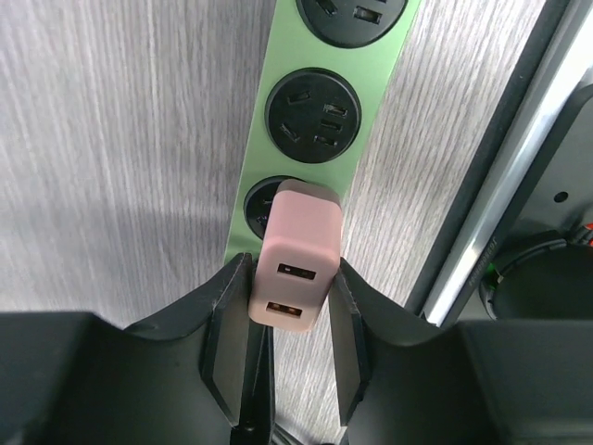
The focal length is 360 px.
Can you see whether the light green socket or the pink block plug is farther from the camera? The light green socket
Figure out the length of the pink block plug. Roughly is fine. 0.06 metres
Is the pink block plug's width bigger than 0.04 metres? No
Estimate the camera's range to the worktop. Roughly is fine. 0.18 metres
